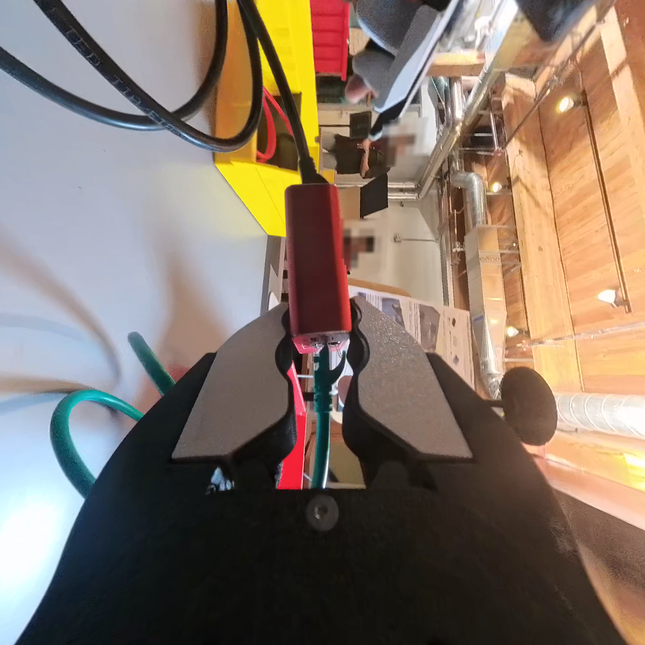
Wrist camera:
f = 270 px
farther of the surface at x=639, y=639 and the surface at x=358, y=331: the surface at x=639, y=639
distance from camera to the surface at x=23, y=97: 12.2 centimetres
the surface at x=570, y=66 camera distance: 298.7 centimetres
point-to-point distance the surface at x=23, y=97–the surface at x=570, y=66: 488.8 centimetres
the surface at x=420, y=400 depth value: 7.6 centimetres
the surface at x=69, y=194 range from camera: 14.6 centimetres
